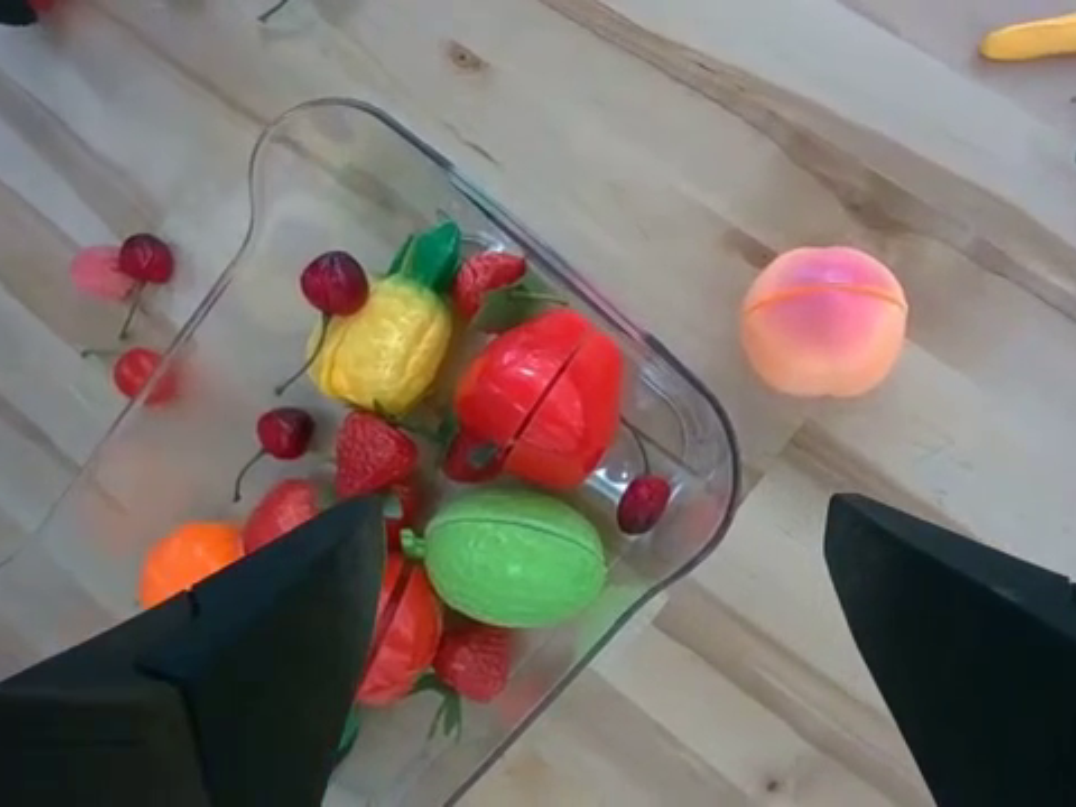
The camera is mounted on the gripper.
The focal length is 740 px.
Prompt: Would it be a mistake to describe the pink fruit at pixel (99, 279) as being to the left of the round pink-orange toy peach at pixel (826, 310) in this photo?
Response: no

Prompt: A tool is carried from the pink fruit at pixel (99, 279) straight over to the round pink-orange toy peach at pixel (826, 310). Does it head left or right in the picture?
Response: right

